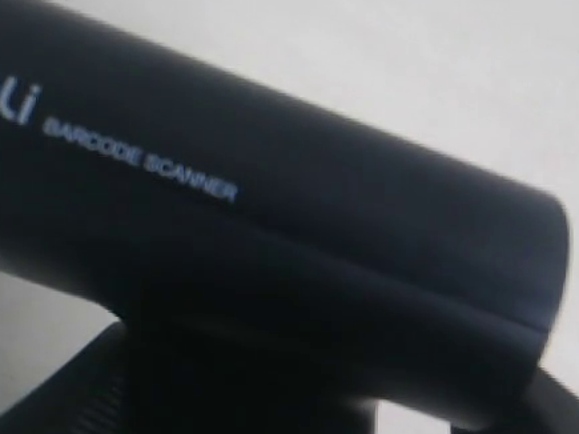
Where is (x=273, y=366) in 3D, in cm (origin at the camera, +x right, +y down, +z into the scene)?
(-0.2, 2.1, 9.2)

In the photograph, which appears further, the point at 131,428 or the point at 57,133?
the point at 131,428

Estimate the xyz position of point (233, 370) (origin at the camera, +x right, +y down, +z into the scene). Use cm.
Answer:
(-0.8, 2.2, 9.5)

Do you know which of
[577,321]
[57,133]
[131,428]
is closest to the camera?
[57,133]

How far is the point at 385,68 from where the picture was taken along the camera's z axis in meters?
0.230

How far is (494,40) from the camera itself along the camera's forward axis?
23.9 cm

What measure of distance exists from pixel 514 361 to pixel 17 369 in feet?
0.502

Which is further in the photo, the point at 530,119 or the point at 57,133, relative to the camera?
the point at 530,119

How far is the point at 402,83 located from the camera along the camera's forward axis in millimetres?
230

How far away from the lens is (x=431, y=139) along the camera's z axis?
22.7 centimetres

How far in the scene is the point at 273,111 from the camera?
88 mm

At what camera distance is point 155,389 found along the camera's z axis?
10.0 cm

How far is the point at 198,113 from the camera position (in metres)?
0.084

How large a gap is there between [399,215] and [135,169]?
0.033m

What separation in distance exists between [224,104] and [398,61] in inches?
6.24

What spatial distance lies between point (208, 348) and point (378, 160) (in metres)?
0.035

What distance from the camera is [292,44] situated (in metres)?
0.227

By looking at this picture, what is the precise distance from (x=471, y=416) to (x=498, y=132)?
0.524 feet

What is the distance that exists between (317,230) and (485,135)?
16.6 centimetres

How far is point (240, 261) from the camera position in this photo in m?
0.082

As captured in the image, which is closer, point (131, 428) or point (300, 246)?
point (300, 246)

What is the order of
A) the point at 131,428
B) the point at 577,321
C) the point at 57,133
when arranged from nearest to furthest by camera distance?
the point at 57,133 → the point at 131,428 → the point at 577,321

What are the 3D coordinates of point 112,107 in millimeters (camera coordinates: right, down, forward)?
(-22, -14, 81)
